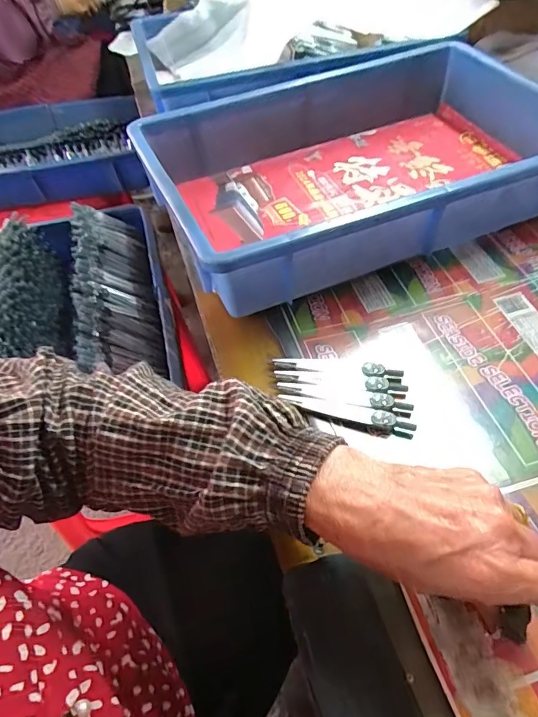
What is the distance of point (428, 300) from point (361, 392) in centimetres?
13.7

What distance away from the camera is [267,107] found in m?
0.59

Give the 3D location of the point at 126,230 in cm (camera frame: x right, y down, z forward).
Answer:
(-22.3, -19.3, 75.5)

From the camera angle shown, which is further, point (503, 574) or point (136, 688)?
point (136, 688)

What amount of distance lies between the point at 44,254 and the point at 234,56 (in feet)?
1.52

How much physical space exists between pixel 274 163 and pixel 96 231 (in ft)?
0.90

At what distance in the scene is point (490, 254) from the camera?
46.8 cm

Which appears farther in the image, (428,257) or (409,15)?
(409,15)

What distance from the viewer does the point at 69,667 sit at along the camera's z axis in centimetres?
25.0

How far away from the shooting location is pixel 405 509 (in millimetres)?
210

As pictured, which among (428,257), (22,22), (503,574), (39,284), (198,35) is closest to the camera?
(503,574)

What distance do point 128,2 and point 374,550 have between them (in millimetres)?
1339

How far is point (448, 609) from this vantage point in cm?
24.8

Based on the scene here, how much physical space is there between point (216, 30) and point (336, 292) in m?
0.61

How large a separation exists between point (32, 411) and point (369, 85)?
56.9cm

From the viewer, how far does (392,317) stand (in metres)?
0.42

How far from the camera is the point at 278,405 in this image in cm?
26.0

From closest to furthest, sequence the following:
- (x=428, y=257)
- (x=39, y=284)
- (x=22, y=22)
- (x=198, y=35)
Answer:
(x=428, y=257) < (x=39, y=284) < (x=198, y=35) < (x=22, y=22)

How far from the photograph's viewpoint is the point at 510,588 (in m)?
0.19

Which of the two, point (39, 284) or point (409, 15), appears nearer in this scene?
point (39, 284)

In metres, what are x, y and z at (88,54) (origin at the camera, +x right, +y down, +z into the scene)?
(-0.441, -0.728, 1.240)

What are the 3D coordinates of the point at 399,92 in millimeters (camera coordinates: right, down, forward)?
(170, -333, 629)

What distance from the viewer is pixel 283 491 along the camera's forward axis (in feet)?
0.73
